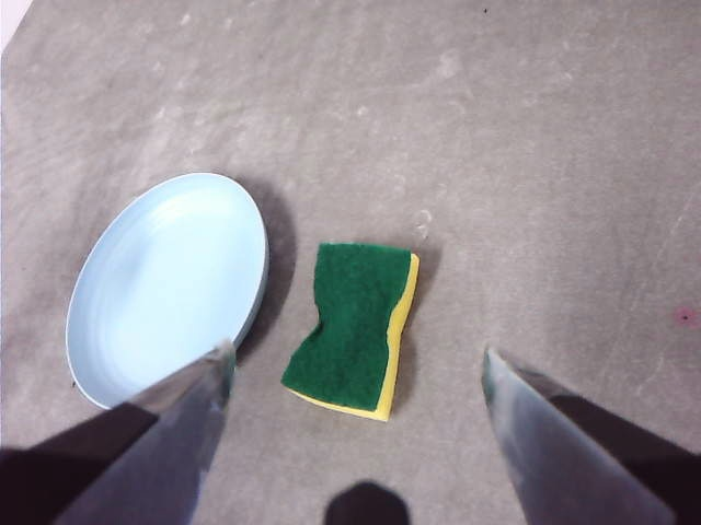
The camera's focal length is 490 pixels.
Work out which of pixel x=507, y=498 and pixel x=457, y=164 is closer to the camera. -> pixel x=507, y=498
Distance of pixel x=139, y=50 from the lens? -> 61.4 cm
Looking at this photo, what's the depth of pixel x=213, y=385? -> 11.2 cm
